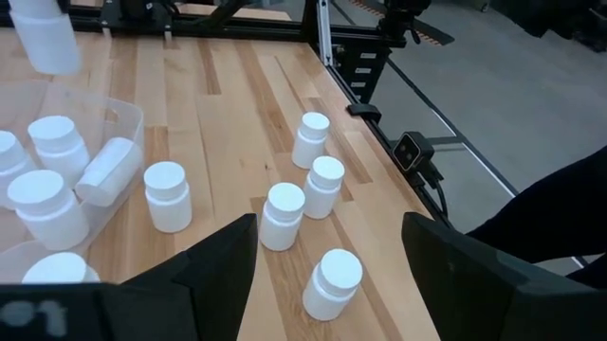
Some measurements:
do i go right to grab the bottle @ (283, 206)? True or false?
False

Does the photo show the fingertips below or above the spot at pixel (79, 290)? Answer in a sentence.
The fingertips appear above the spot at pixel (79, 290) in the photo.

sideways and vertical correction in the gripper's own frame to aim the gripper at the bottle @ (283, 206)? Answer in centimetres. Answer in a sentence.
It's 3 centimeters to the left and 7 centimeters down in the gripper's frame.

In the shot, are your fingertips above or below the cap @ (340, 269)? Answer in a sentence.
In the shot, the fingertips are above the cap @ (340, 269).

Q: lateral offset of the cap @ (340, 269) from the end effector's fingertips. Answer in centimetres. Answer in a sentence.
Lining my fingers up with the cap @ (340, 269) takes a sideways move of 2 centimeters to the right.

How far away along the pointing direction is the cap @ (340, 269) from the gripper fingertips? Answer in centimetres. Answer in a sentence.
The approach depth from the fingertips to the cap @ (340, 269) is about 11 centimeters.

